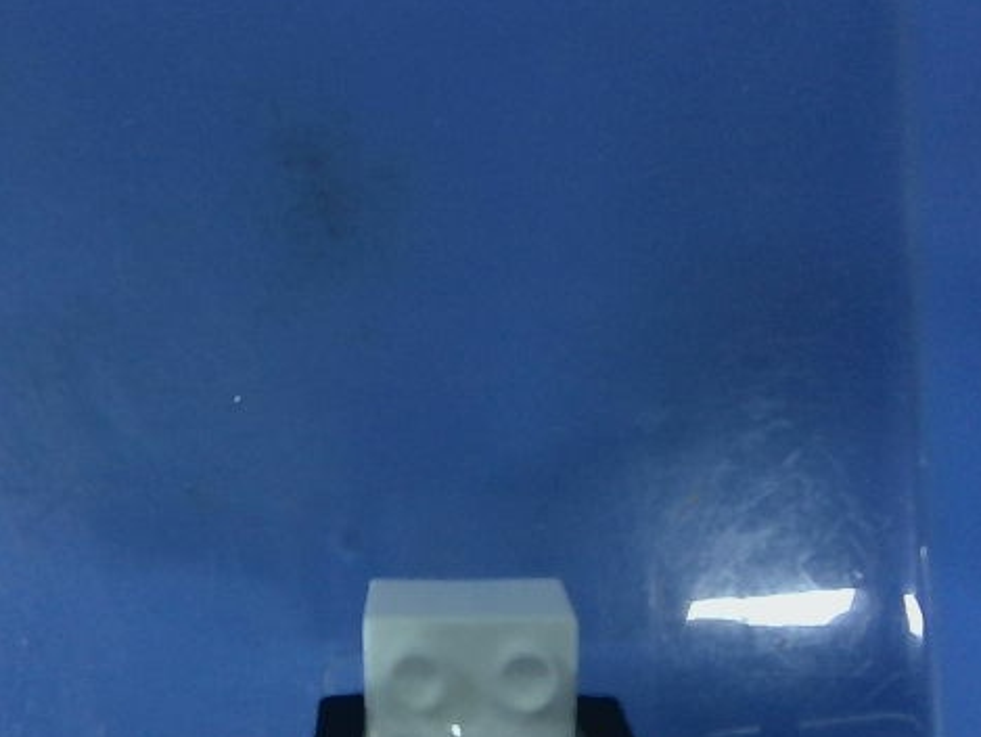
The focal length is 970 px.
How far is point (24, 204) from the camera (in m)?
0.183
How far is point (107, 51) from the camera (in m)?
0.179
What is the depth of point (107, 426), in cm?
18.8
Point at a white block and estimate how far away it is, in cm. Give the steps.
Location: (469, 658)
Endpoints: (367, 699), (574, 699)
Size in pixels = 574 - 367 = 207 px
True size: about 3.0 cm
Distance = focal length * true size / size in pixels = 970 * 3.0 / 207 = 14.1 cm
